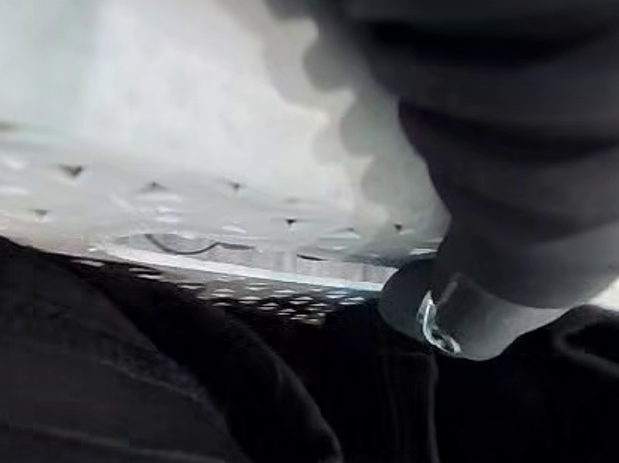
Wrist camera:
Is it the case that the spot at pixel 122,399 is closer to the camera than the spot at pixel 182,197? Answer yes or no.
No

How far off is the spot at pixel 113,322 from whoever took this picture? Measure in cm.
10.5

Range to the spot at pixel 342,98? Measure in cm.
6.1

